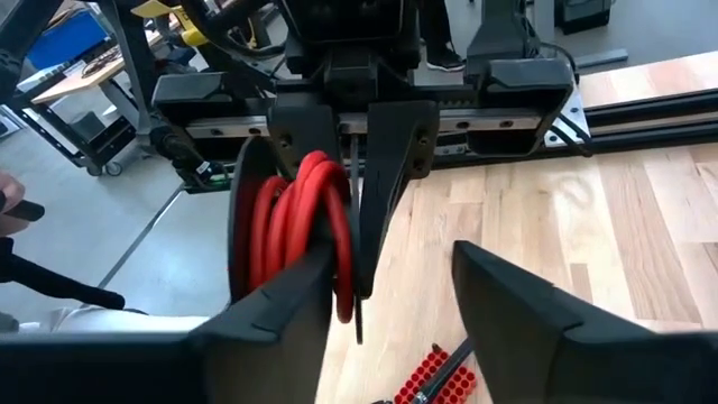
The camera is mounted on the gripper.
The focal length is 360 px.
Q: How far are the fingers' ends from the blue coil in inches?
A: not in the image
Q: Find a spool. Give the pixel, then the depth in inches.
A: (303, 229), 3.9 inches
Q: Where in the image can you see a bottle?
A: not in frame
